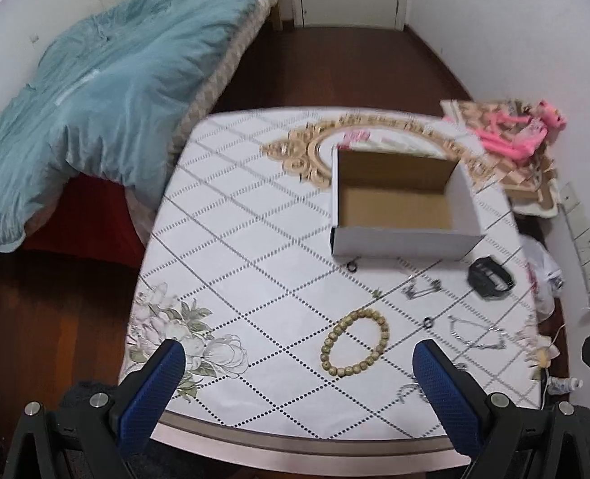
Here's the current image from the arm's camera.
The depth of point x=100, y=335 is 774 mm.
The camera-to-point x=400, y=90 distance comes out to 1261 mm.
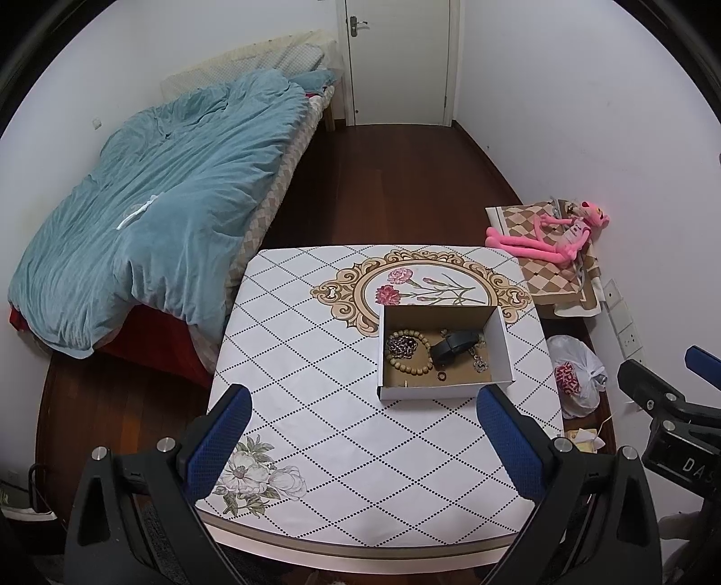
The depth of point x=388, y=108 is 1899 mm.
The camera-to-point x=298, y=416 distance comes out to 369 mm.
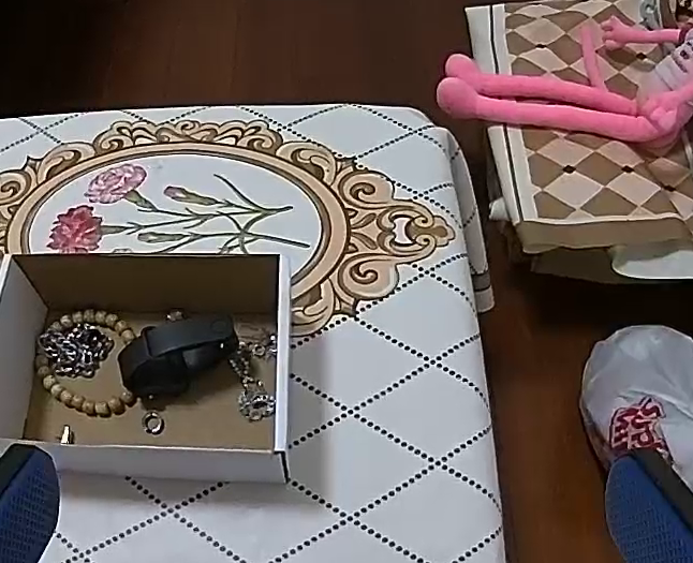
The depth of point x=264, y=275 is 397 mm.
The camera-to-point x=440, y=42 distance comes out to 1273 mm.
